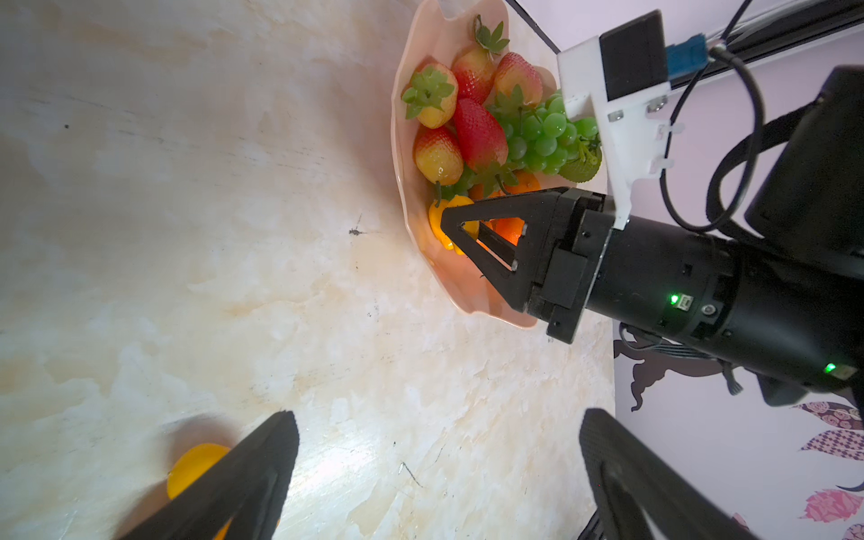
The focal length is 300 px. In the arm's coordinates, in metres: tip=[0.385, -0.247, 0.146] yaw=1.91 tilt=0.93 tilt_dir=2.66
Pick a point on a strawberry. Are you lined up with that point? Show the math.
Strawberry: pixel (472, 66)
Going straight down, the gripper lands at: (289, 364)
Offset right in the image ≈ 0.109 m
Offset up in the image ≈ 0.209 m
Image right, in the arm's axes = (cos(yaw), sin(yaw)) = (cos(1.91), sin(1.91)) = (-0.333, 0.943)
Image up, in the arm's axes = (-sin(yaw), cos(yaw)) = (-0.943, -0.333)
Move = offset right × image right + offset up × image up = 0.109 × (-0.333, 0.943) + 0.209 × (-0.943, -0.333) = (-0.233, 0.033) m
New position = tip + move = (0.385, -0.247) + (-0.233, 0.033) = (0.152, -0.214) m
Length of the move = √((-0.233)² + 0.033²) = 0.235 m
Lined up (within 0.02 m)? 0.235 ≥ 0.02, so no
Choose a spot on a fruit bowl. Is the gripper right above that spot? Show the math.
Fruit bowl: pixel (439, 38)
Going straight down, the gripper lands at: (289, 364)
Offset right in the image ≈ 0.076 m
Offset up in the image ≈ 0.214 m
Image right, in the arm's axes = (cos(yaw), sin(yaw)) = (cos(1.91), sin(1.91)) = (-0.333, 0.943)
Image up, in the arm's axes = (-sin(yaw), cos(yaw)) = (-0.943, -0.333)
Move = offset right × image right + offset up × image up = 0.076 × (-0.333, 0.943) + 0.214 × (-0.943, -0.333) = (-0.227, 0.000) m
New position = tip + move = (0.385, -0.247) + (-0.227, 0.000) = (0.158, -0.247) m
Length of the move = √((-0.227)² + 0.000²) = 0.227 m
Lined up (within 0.02 m)? 0.227 ≥ 0.02, so no
